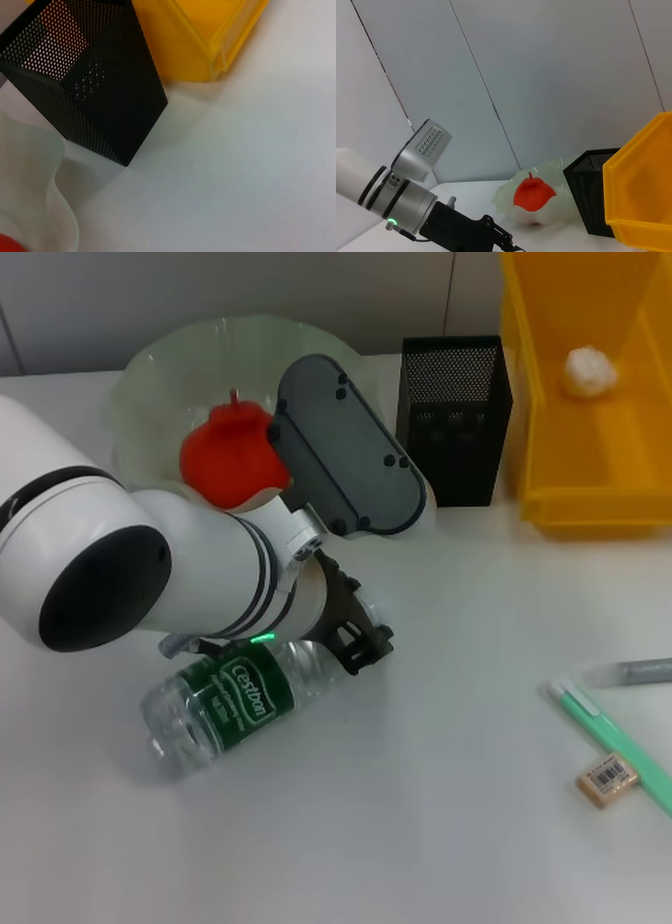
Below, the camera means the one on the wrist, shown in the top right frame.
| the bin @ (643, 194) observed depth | 43.8 centimetres. |
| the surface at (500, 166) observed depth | 91.9 centimetres. |
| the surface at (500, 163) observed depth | 91.1 centimetres. |
